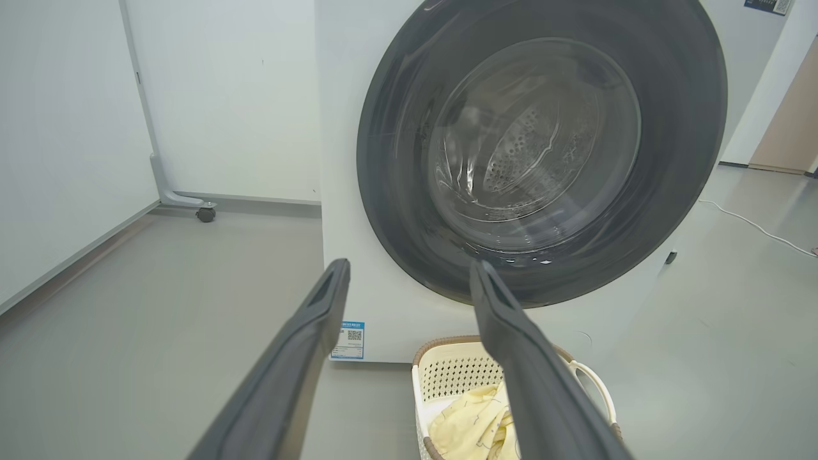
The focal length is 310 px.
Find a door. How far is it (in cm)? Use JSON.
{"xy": [397, 160], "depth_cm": 41.1}
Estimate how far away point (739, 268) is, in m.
1.134
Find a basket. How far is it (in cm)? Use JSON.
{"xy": [447, 375], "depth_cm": 57.9}
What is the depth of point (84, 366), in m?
0.588
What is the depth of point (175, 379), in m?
0.587
